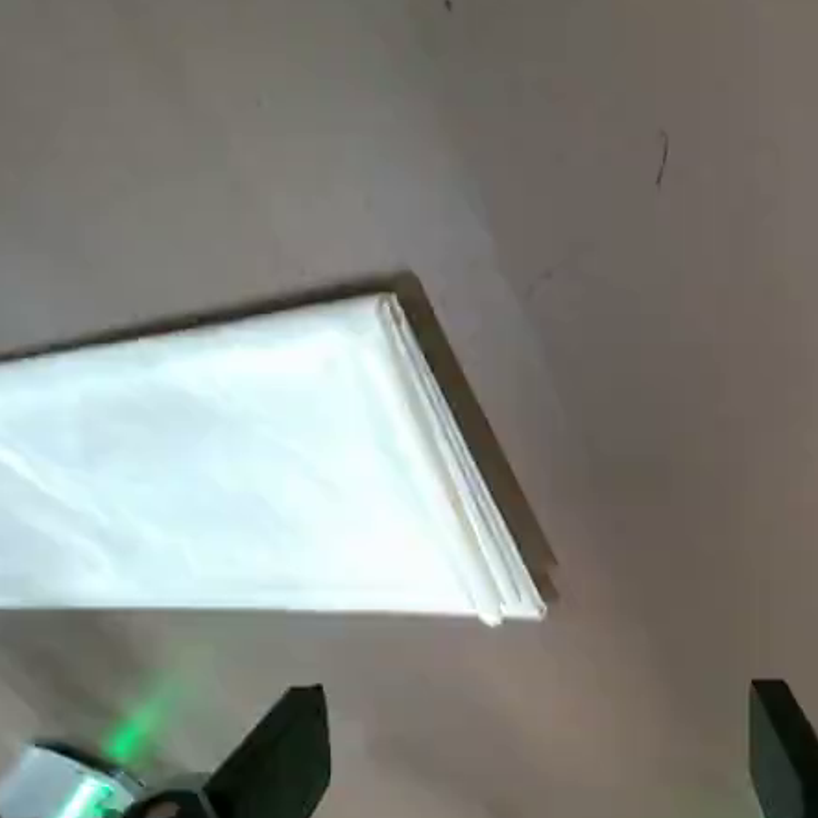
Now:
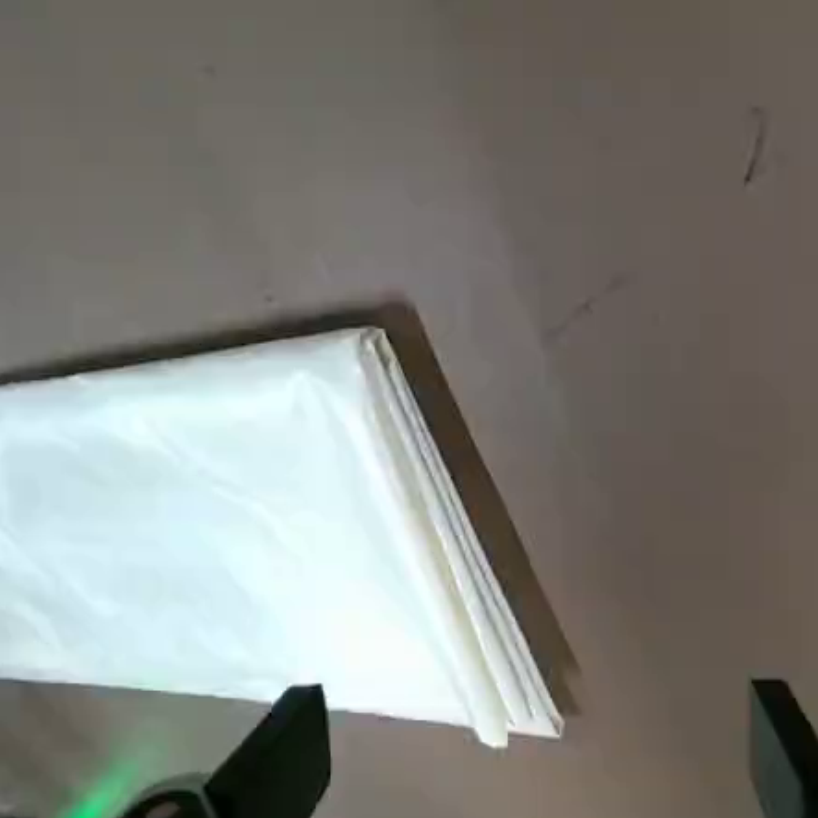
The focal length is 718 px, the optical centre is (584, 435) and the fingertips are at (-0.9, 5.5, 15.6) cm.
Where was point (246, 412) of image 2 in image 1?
[282, 367]
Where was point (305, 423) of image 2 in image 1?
[334, 374]
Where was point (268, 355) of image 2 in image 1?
[301, 318]
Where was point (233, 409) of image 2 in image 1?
[272, 363]
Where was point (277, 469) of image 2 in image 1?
[310, 412]
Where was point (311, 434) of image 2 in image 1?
[338, 383]
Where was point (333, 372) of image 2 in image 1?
[357, 331]
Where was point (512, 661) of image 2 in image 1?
[504, 558]
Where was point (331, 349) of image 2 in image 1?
[355, 312]
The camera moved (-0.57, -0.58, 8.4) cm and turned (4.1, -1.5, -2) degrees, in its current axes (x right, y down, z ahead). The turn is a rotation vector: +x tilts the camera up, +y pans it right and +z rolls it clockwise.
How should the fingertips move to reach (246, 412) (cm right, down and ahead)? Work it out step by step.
Match in image 1: (282, 367)
Lens distortion: small
With the camera's turn undone = (282, 367) rotated by (-4.1, 1.5, 2) degrees = (307, 409)
Disparity in x = 307 - 246 = 61 px
Pixels from centre = 307 - 584 = -277 px
Depth = (focal length * move right - pixels from centre * move ahead) / disparity = (718 * (-0.57) - (-277) * 8.4) / 61 = (-409.26 - (-2326.8)) / 61 = 1917.54 / 61 = 31.4 cm
Right of the camera = (x - centre x) * depth / focal length = (246 - 584) * 31.4 / 718 = -14.8 cm
Down from the camera = (y - centre y) * depth / focal length = (412 - 435) * 31.4 / 718 = -1.0 cm
Offset = (right, down, depth) - fingertips = (-14.8, -1.0, 31.4) - (-0.9, 5.5, 15.6) = (-13.9, -6.5, 15.8) cm
If I closed now, would that point be between the fingertips? no
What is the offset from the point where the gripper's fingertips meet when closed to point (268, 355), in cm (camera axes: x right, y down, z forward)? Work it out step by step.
Match in image 1: (301, 318)
Lens distortion: small
With the camera's turn undone = (301, 318) rotated by (-4.1, 1.5, 2) degrees = (328, 362)
Disparity in x = 328 - 268 = 60 px
Pixels from centre = 328 - 584 = -256 px
Depth = (focal length * move right - pixels from centre * move ahead) / disparity = (718 * (-0.57) - (-256) * 8.4) / 60 = (-409.26 - (-2150.4)) / 60 = 1741.14 / 60 = 29.0 cm
Right of the camera = (x - centre x) * depth / focal length = (268 - 584) * 29.0 / 718 = -12.8 cm
Down from the camera = (y - centre y) * depth / focal length = (355 - 435) * 29.0 / 718 = -3.2 cm
Offset = (right, down, depth) - fingertips = (-12.8, -3.2, 29.0) - (-0.9, 5.5, 15.6) = (-11.9, -8.7, 13.4) cm
If I closed now, would that point be between the fingertips? no
